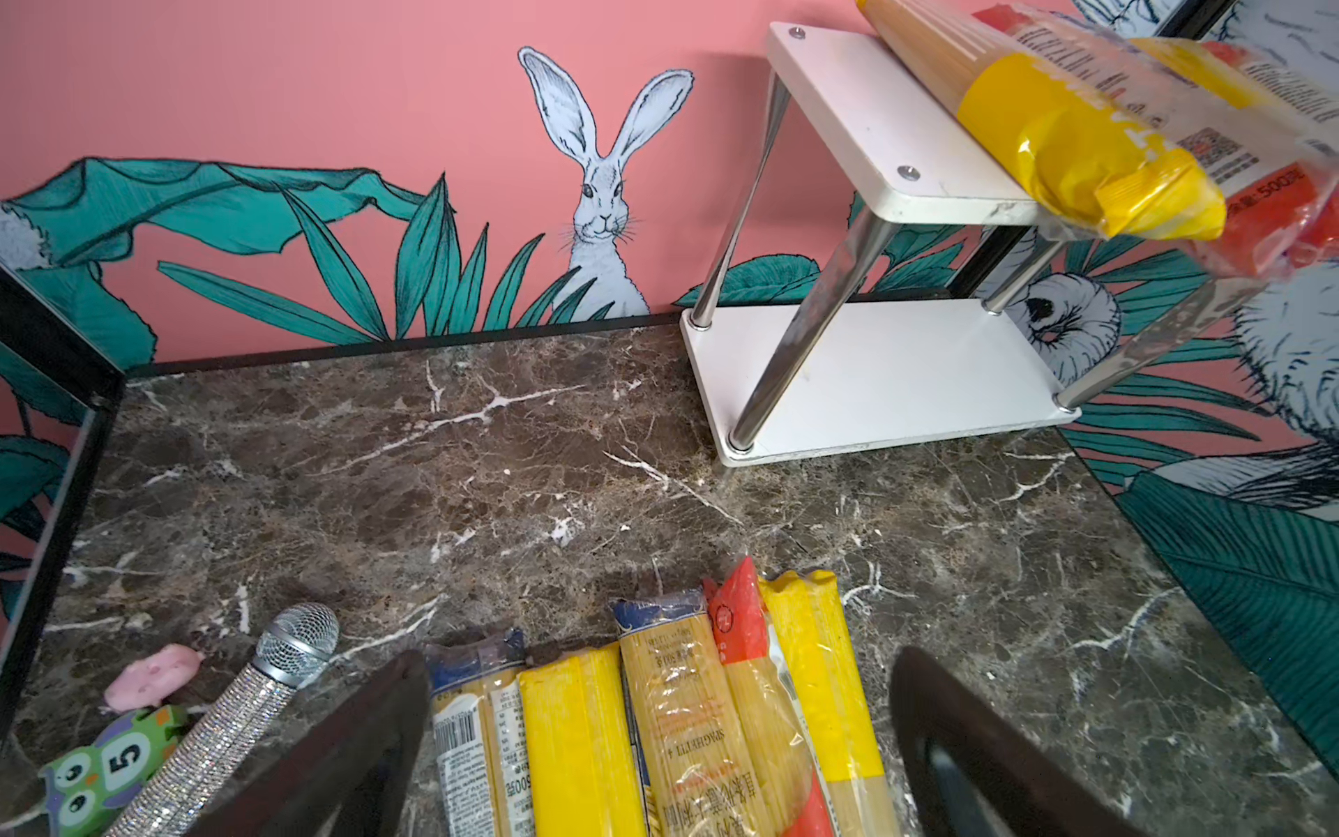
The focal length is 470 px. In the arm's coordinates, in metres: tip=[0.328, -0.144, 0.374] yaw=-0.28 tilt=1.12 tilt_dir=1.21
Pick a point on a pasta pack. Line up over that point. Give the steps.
Pasta pack: pixel (476, 692)
Going straight down, the gripper lands at: (572, 758)
Offset right in the image ≈ -0.077 m
Offset up in the image ≈ 0.039 m
Image right, in the arm's axes = (cos(yaw), sin(yaw)) = (cos(-0.28), sin(-0.28)) = (0.961, -0.276)
Image up, in the arm's axes = (-sin(yaw), cos(yaw)) = (0.276, 0.961)
Move = offset right × image right + offset up × image up = -0.077 × (0.961, -0.276) + 0.039 × (0.276, 0.961) = (-0.063, 0.059) m
Goal = tip + move = (0.328, -0.144) + (-0.063, 0.059) = (0.265, -0.085) m
Length of the move = √((-0.063)² + 0.059²) = 0.086 m
Lined up already (within 0.02 m)? 0.086 ≥ 0.02, so no
